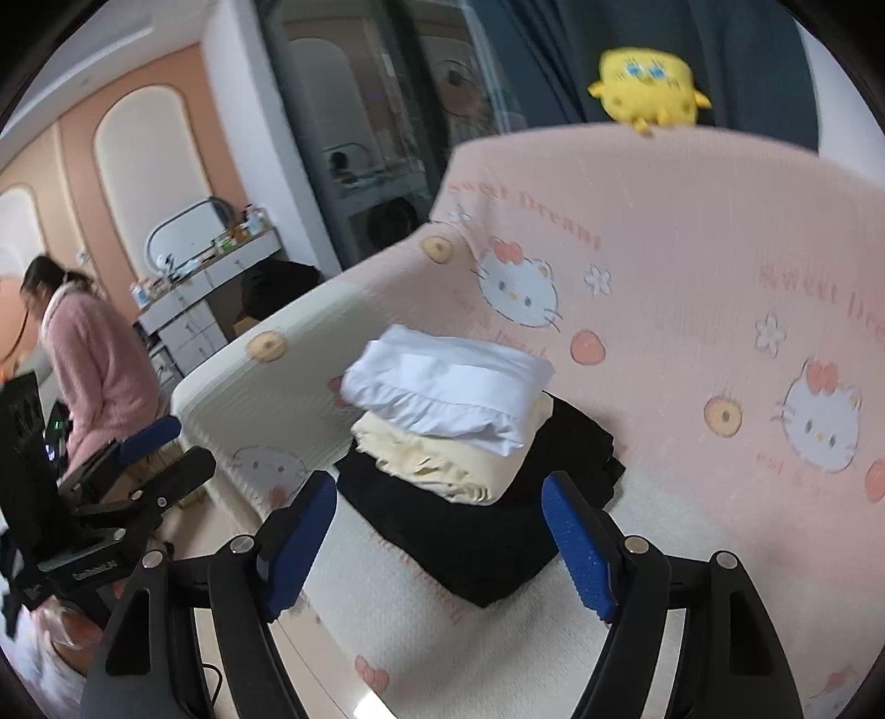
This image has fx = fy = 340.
[request] The red bow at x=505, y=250 is fixed. To meet it, should the white garment at x=471, y=390 go farther from the camera or closer to the camera? Reply with one of those two words. Answer in JSON.
[reply] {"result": "farther"}
[request] From this view, does the white garment at x=471, y=390 appear wider than 21 cm? Answer in JSON.
[reply] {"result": false}
[request] Answer down or up: on screen, which way is the red bow from the white garment at x=471, y=390? Answer in JSON.
[reply] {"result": "up"}
